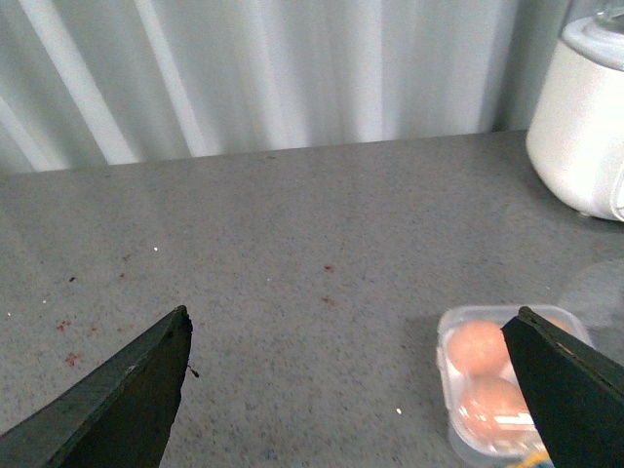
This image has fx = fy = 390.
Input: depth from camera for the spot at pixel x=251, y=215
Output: Approx. 52.1 centimetres
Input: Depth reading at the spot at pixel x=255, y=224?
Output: Approx. 50.4 centimetres
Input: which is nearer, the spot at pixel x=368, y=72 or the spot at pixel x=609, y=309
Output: The spot at pixel x=609, y=309
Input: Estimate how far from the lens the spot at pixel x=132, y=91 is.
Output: Approx. 60.5 centimetres
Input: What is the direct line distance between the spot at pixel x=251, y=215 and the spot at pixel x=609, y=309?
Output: Approx. 40.2 centimetres
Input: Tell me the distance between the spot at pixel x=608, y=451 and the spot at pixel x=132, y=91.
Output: Approx. 68.7 centimetres
